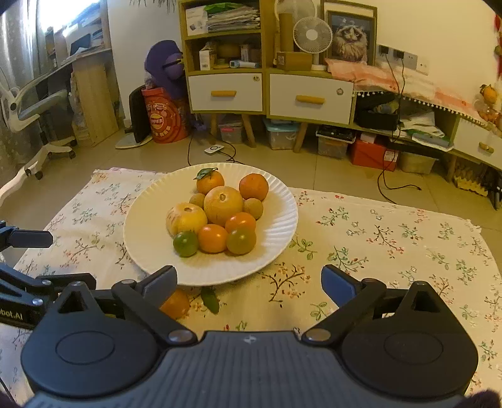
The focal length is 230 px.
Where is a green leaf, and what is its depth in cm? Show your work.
Pixel: (204, 172)
Endpoints: (194, 178), (212, 168)
Span in the image = sqrt((212 - 194)^2 + (178 - 168)^2) = 21 px
True span ≈ 2.8 cm
Depth = focal length * true span / span in the image = 230 * 2.8 / 21 = 30.7 cm
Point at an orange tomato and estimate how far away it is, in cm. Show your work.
Pixel: (211, 235)
Endpoints: (212, 224), (212, 253)
Span in the image = 253 - 224 = 29 px
True span ≈ 3.2 cm
Depth = focal length * true span / span in the image = 230 * 3.2 / 29 = 25.4 cm
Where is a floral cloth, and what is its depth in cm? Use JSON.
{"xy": [398, 245], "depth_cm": 25.9}
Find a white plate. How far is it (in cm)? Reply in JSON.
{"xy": [147, 238], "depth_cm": 25.4}
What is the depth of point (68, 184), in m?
1.066
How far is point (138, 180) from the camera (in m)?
0.398
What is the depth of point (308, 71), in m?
0.836
